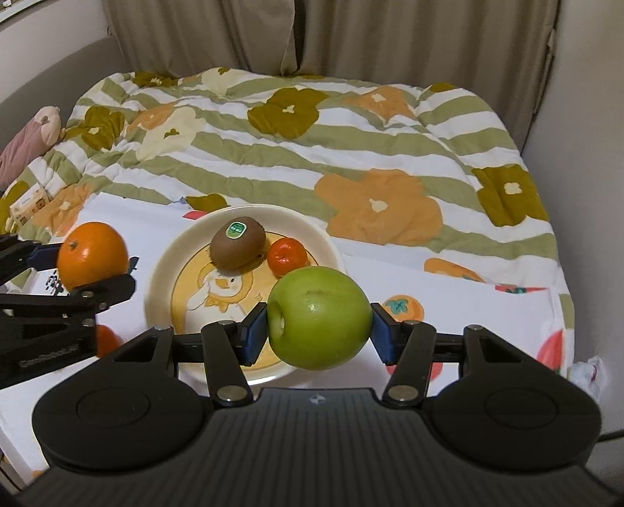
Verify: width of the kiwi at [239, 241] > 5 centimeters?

yes

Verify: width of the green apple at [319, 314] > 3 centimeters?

yes

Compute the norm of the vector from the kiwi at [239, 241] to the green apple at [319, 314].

My estimate is 185 millimeters.

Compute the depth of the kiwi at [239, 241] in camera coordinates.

I'd say 278 millimeters.

